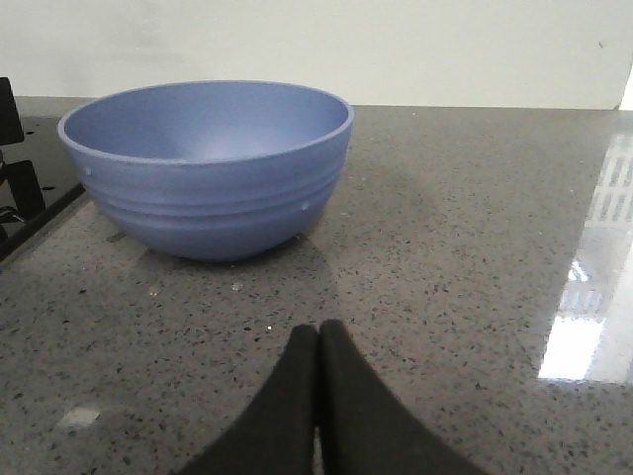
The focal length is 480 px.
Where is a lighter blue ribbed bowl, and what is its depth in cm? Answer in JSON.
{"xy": [206, 163], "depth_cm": 19.4}
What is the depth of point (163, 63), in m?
0.557
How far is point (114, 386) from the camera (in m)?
0.189
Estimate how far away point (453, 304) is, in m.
0.234
